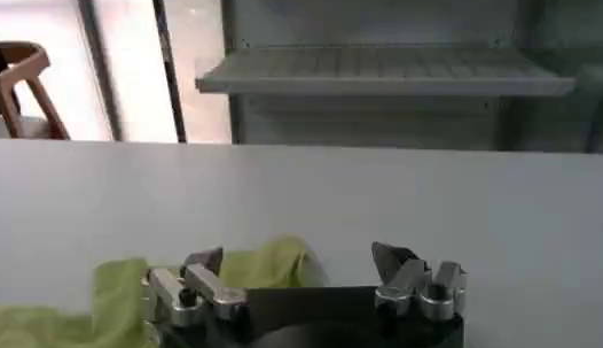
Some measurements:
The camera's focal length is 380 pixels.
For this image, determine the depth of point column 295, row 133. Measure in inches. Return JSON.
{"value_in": 53.8}
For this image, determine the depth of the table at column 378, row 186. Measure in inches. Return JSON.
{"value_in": 14.0}
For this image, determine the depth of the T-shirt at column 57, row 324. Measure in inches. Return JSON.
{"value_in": 8.7}
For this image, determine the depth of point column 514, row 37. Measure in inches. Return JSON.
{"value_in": 45.3}
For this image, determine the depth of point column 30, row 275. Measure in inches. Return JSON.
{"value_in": 10.2}
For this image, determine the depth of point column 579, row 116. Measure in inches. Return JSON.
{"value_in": 34.2}
